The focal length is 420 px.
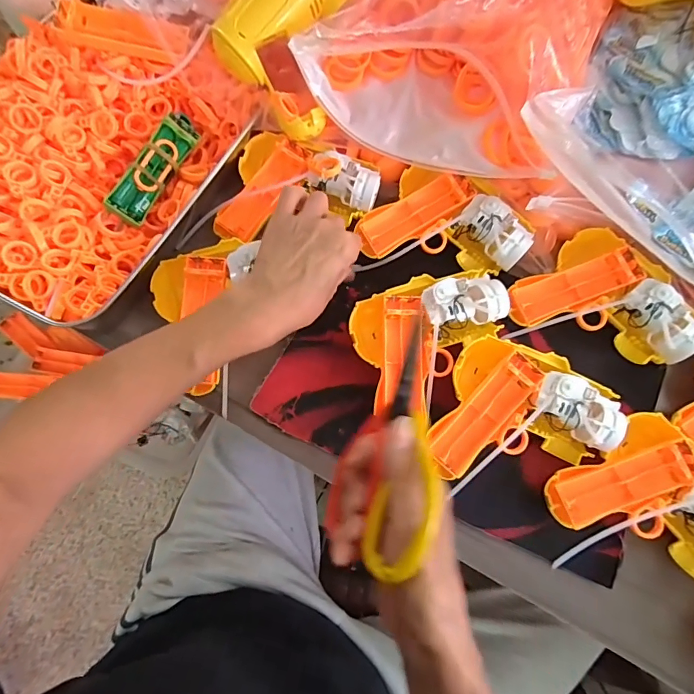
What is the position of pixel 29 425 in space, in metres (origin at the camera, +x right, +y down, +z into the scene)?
(-0.196, 0.048, 0.260)

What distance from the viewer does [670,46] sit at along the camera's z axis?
0.351 meters

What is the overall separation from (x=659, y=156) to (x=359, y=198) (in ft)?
0.839

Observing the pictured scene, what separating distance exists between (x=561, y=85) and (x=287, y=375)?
329 mm

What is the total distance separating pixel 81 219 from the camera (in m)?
0.364

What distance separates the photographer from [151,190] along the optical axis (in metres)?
0.372

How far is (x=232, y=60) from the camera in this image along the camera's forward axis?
0.368 meters

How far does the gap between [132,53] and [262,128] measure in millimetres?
132

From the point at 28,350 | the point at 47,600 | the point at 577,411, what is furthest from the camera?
the point at 47,600

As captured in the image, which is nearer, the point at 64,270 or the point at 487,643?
the point at 64,270

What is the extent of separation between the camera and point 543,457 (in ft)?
1.152

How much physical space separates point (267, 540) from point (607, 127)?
51.4 centimetres

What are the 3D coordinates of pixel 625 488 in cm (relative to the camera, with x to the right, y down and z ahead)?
(22.2, 11.3, 33.8)

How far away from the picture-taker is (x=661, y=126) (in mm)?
345

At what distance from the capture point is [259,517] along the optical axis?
46.2 centimetres

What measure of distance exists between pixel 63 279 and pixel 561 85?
0.435 m

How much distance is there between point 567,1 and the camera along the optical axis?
0.335m

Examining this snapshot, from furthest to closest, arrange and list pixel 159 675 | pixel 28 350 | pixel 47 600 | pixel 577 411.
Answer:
pixel 47 600 > pixel 28 350 > pixel 577 411 > pixel 159 675

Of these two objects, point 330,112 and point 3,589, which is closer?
point 330,112

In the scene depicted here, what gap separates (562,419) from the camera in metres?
0.335

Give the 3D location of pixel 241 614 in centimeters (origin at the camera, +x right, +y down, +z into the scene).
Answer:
(-8.6, 21.9, 34.7)

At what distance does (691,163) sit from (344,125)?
30.1cm

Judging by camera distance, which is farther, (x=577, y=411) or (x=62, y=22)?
(x=62, y=22)
